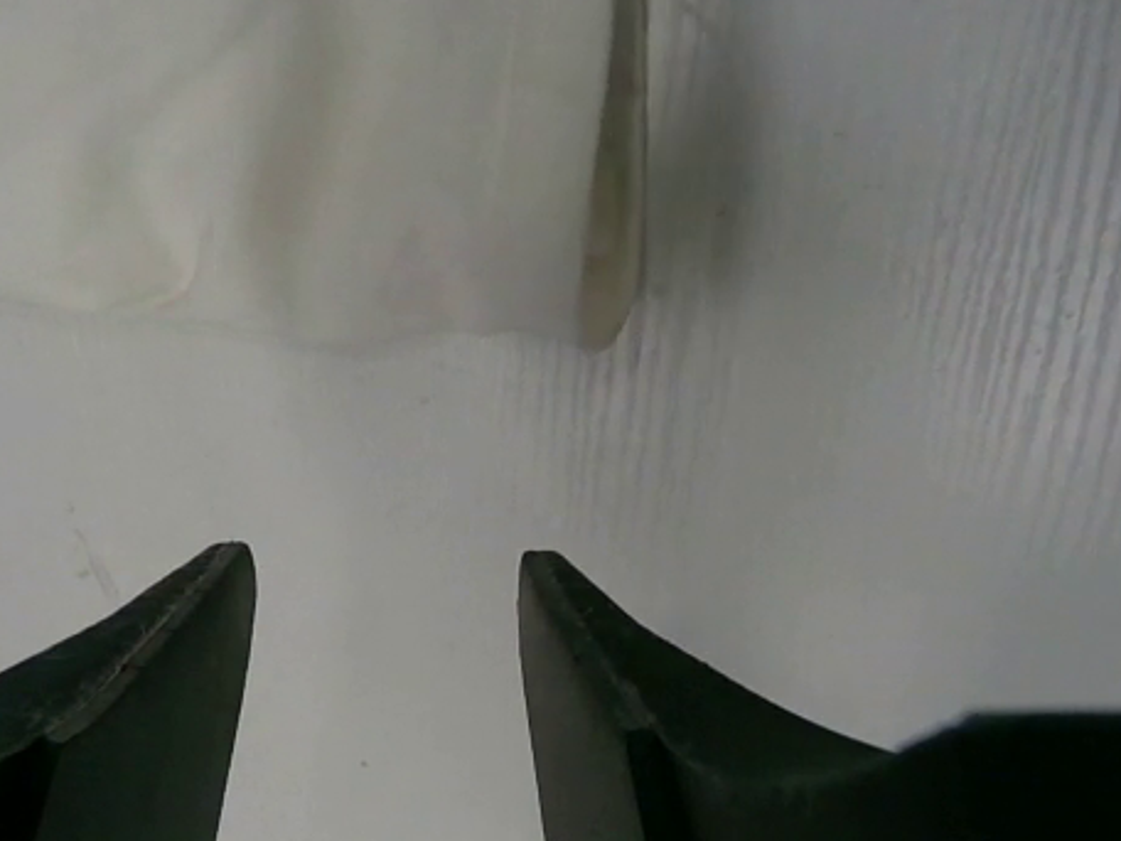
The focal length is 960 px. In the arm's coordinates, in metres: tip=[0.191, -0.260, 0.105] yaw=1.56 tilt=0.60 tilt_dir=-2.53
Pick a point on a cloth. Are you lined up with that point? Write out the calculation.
Cloth: at (247, 87)
Going straight down, the gripper lands at: (536, 387)
Error right in the picture ~ -0.070 m
Error up in the picture ~ 0.064 m
Picture right, in the arm's axes = (cos(yaw), sin(yaw)) = (cos(1.56), sin(1.56)) = (0.011, 1.000)
Picture up, in the arm's axes = (-sin(yaw), cos(yaw)) = (-1.000, 0.011)
Move = error right * picture right + error up * picture up = -0.070 * (0.011, 1.000) + 0.064 * (-1.000, 0.011) = (-0.065, -0.069) m
Target = tip + move = (0.191, -0.260) + (-0.065, -0.069) = (0.126, -0.329) m
Length of the move = sqrt((-0.065)**2 + (-0.069)**2) = 0.095 m
Lined up (within 0.02 m)? 0.095 >= 0.02, so no
